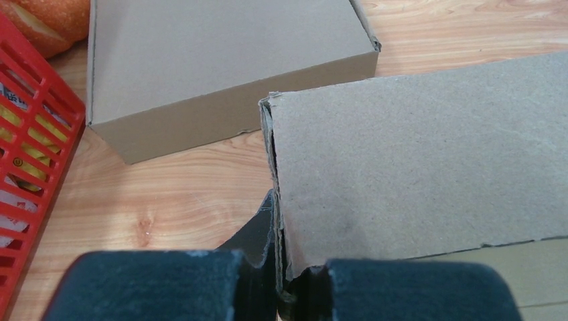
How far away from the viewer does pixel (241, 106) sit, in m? 0.268
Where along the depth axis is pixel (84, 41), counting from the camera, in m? 0.371
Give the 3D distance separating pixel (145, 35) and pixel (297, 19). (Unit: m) 0.149
